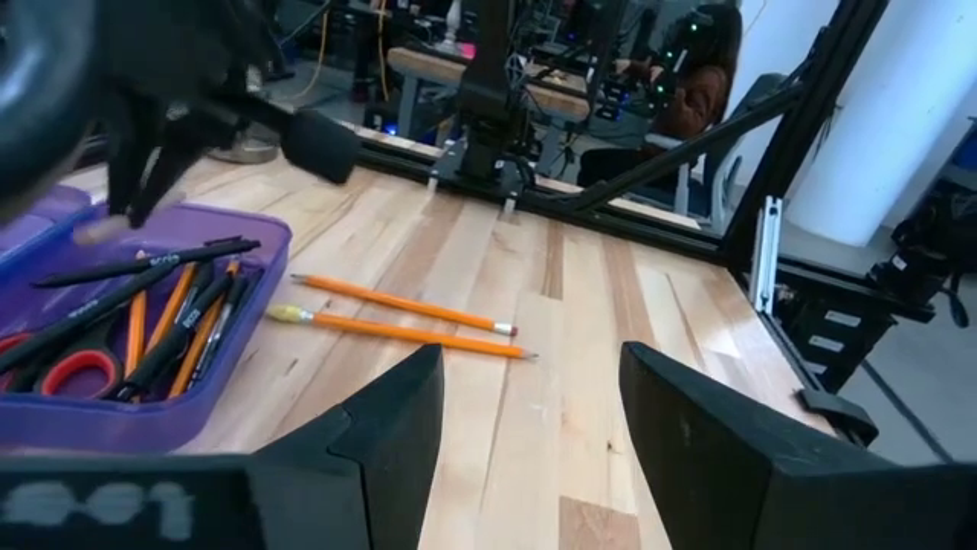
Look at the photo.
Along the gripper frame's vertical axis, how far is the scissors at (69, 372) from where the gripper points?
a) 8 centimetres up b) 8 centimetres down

b)

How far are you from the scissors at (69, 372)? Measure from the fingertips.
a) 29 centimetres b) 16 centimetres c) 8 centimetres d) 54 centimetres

a)

